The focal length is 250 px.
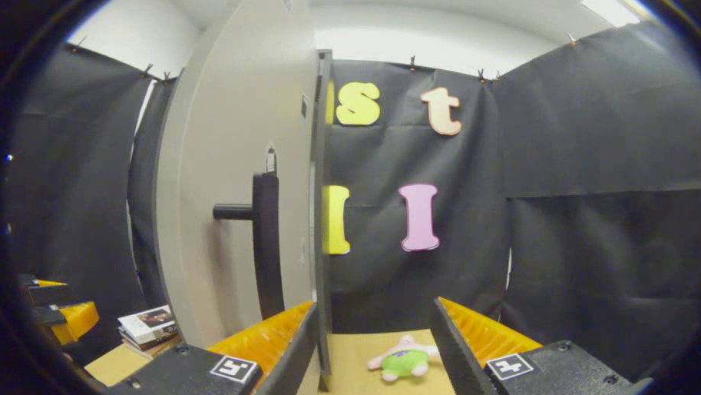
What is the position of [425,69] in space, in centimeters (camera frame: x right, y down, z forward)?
(36.0, -73.3, 103.8)

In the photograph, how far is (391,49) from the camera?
3.485ft

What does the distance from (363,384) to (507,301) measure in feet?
2.66

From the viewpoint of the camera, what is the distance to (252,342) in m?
0.09

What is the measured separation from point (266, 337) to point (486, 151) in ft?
3.73

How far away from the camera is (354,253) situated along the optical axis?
0.93 m

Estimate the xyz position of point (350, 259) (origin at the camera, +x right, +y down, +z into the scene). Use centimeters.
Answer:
(-0.2, 27.1, 92.5)

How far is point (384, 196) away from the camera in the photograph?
96.6 centimetres

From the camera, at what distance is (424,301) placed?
0.90 m

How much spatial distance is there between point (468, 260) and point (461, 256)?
0.148ft

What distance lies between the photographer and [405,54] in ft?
3.47

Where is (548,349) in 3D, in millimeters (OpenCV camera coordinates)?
(78, 68, 55)

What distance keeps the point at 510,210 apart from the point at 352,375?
0.94 m

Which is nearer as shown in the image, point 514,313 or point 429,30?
point 514,313

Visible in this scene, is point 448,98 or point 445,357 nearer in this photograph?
point 445,357

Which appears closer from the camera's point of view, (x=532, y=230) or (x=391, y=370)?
(x=391, y=370)

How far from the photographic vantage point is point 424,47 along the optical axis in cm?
106.4

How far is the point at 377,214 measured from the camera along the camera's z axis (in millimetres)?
954

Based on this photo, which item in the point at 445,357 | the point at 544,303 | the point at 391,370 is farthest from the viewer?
the point at 544,303

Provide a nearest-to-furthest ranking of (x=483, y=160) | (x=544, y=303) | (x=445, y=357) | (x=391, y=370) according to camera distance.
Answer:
(x=445, y=357)
(x=391, y=370)
(x=544, y=303)
(x=483, y=160)

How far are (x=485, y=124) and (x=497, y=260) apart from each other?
0.72 metres

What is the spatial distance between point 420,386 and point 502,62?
5.515ft

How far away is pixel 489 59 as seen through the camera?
103.1 cm
